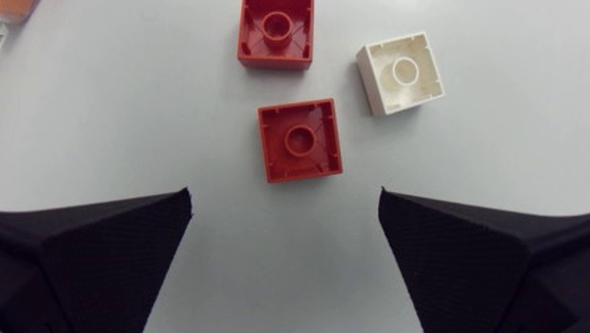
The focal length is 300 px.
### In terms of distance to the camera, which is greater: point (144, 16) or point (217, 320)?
point (217, 320)

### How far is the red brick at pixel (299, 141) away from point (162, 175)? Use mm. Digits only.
74

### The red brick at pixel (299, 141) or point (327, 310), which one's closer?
red brick at pixel (299, 141)

